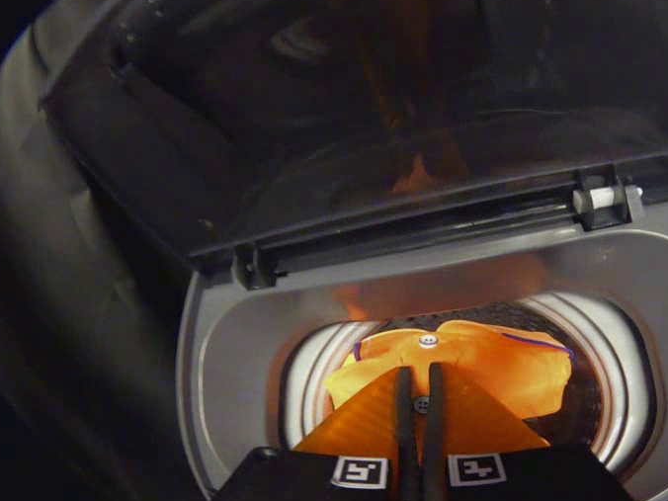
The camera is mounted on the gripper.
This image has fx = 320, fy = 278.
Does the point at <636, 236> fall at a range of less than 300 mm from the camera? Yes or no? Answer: Yes
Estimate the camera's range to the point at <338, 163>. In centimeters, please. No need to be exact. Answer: 16 cm
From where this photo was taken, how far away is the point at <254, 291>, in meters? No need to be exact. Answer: 0.23 m
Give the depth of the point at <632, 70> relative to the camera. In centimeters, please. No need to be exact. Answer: 7 cm
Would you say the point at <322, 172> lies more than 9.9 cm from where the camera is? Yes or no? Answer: Yes
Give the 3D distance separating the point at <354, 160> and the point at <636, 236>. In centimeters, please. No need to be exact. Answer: 16 cm
